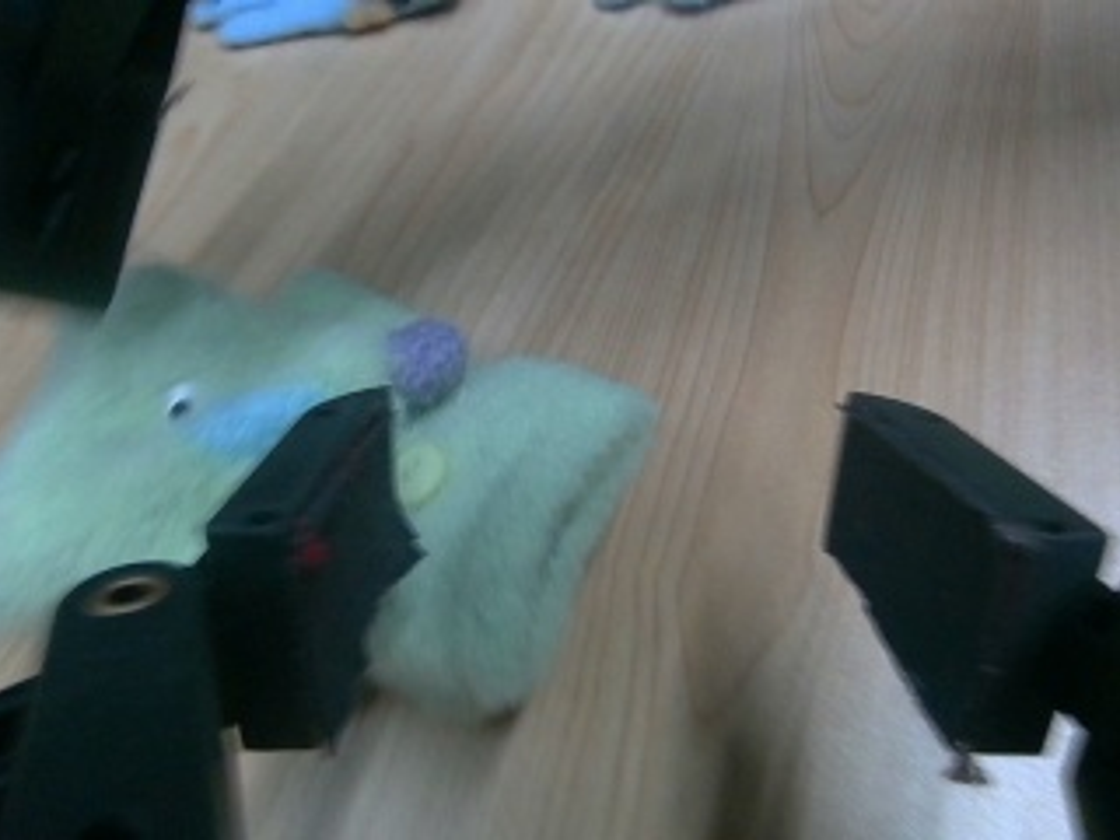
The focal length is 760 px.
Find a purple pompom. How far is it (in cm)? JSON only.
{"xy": [428, 358], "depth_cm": 16.4}
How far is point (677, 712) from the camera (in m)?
0.130
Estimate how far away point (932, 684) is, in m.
0.080
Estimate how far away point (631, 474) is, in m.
0.158
